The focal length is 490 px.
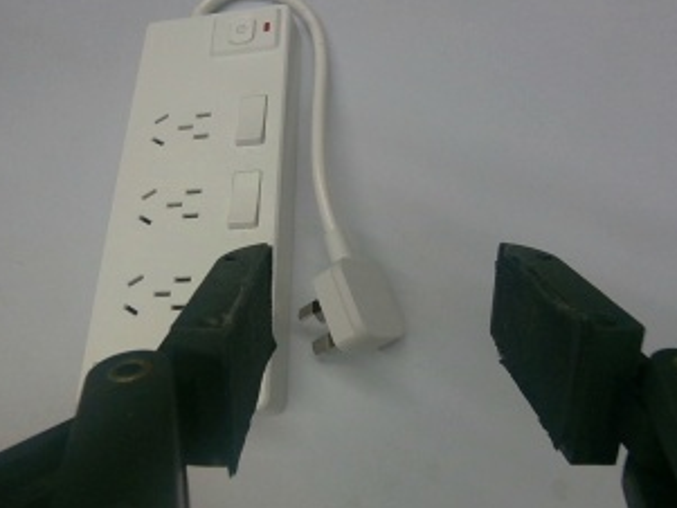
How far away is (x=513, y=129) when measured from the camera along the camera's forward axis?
24.1 cm

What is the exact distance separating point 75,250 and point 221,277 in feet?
0.70

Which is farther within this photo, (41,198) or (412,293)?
(41,198)

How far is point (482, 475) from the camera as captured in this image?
19.2cm

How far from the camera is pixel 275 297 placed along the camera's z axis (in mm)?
210

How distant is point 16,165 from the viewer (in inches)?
11.55

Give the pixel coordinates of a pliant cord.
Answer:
(320, 169)

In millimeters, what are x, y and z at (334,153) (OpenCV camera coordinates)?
(-2, -52, 255)

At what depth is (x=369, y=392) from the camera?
210mm

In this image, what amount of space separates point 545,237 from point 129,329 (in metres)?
0.19

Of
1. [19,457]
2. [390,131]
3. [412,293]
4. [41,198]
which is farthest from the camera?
[41,198]

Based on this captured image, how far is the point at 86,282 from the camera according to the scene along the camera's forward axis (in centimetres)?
25.6

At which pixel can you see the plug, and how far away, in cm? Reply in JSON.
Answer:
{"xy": [351, 311], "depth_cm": 18.9}

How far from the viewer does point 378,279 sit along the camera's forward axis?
0.692ft

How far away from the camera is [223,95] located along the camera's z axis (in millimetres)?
251

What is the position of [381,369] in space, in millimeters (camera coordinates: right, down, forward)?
(19, 50, 212)

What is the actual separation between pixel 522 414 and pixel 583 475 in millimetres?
30

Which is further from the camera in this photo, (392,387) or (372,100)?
(372,100)

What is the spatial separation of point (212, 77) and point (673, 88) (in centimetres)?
23.0
